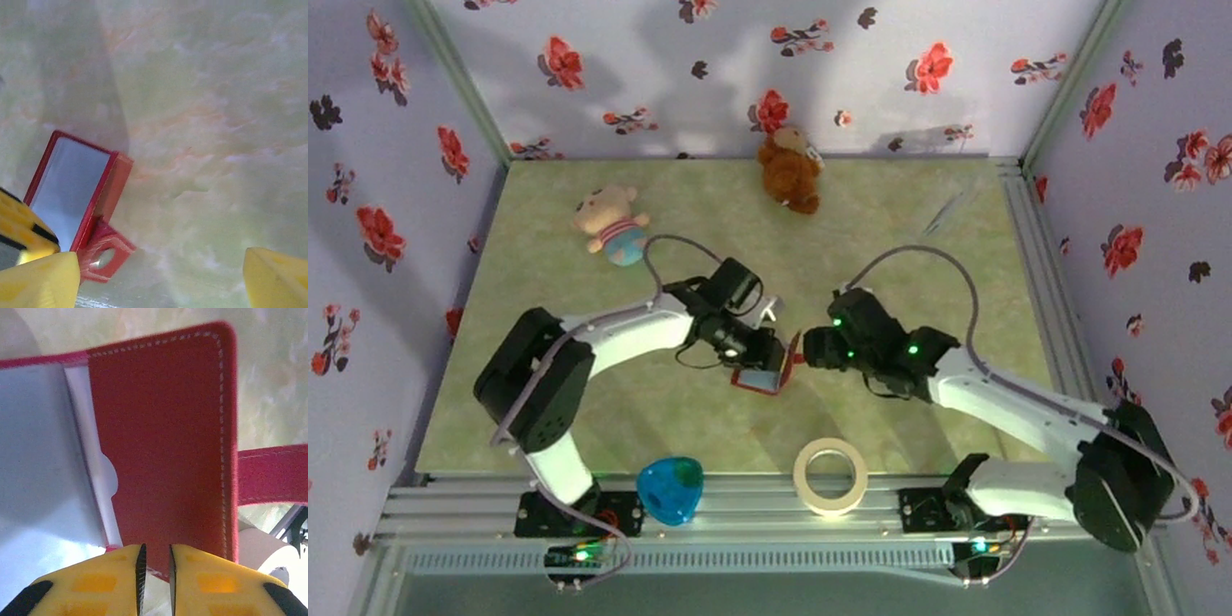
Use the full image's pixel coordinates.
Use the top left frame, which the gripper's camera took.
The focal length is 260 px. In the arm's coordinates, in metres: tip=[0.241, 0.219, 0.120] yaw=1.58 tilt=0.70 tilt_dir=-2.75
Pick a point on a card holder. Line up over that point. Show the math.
Card holder: pixel (74, 186)
Spot straight below the gripper: (205, 236)
Offset right in the picture ≈ -0.105 m
Offset up in the picture ≈ 0.042 m
Picture right, in the arm's axes = (cos(yaw), sin(yaw)) = (cos(1.58), sin(1.58)) = (-0.009, 1.000)
Picture up, in the arm's axes = (-sin(yaw), cos(yaw)) = (-1.000, -0.009)
Move = offset right * picture right + offset up * picture up = -0.105 * (-0.009, 1.000) + 0.042 * (-1.000, -0.009) = (-0.041, -0.105) m
Goal = tip + move = (0.241, 0.219) + (-0.041, -0.105) = (0.200, 0.114) m
Distance to move = sqrt((-0.041)^2 + (-0.105)^2) = 0.113 m
Already lined up (within 0.02 m)? 0.113 >= 0.02, so no
